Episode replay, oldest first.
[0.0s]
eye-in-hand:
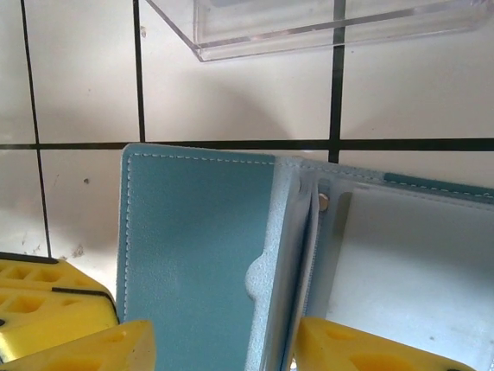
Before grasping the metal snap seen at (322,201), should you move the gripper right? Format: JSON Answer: {"result": true}
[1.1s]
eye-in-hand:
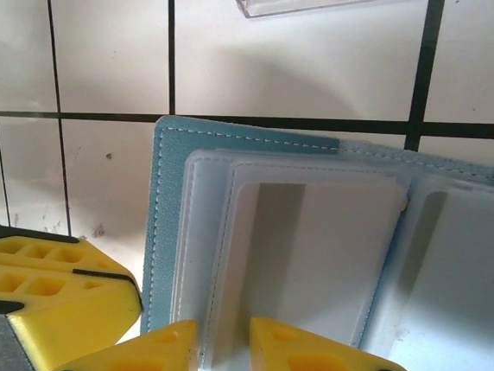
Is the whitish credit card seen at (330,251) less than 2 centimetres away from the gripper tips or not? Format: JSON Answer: {"result": false}
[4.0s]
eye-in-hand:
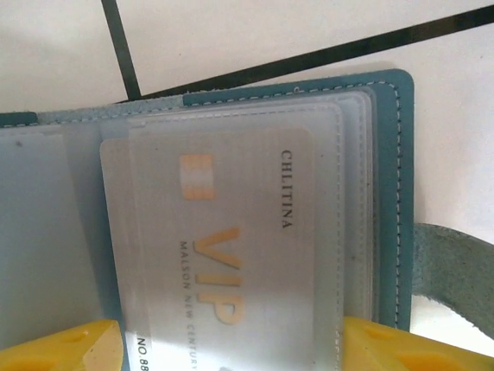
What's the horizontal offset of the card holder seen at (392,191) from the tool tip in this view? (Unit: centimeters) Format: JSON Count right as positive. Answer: {"right_cm": 4.2}
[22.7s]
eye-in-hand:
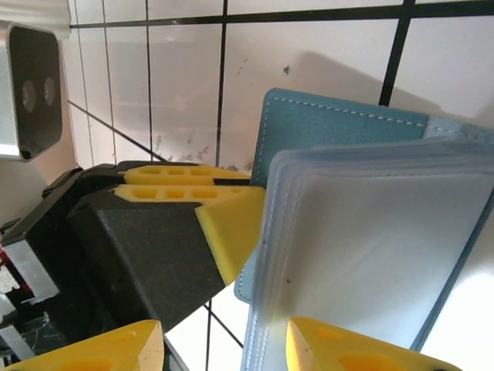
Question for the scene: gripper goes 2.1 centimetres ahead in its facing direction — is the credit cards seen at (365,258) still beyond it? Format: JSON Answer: {"result": false}
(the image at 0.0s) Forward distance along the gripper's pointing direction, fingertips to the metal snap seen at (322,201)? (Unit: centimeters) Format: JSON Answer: {"result_cm": 5.0}
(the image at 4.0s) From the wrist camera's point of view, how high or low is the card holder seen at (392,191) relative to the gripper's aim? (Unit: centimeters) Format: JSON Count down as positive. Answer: {"down_cm": -3.9}
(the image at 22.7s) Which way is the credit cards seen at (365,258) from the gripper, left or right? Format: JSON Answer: {"result": "right"}
